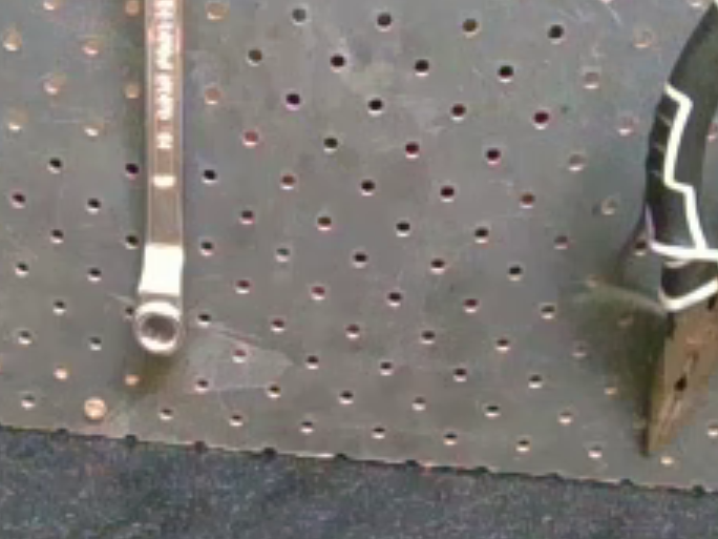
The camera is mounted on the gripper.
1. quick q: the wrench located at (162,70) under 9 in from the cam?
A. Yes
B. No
B
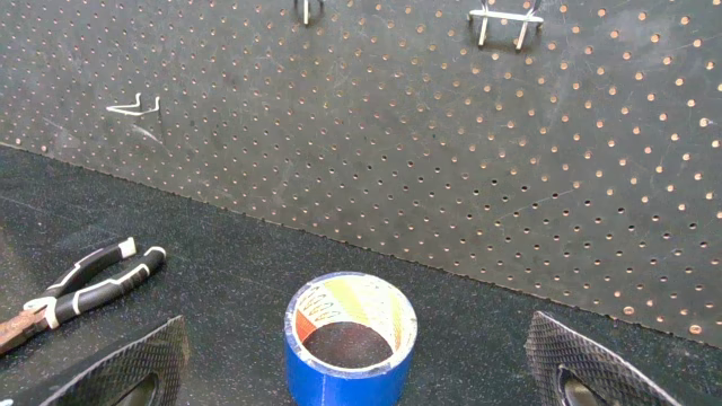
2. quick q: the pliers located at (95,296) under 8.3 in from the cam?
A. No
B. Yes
A
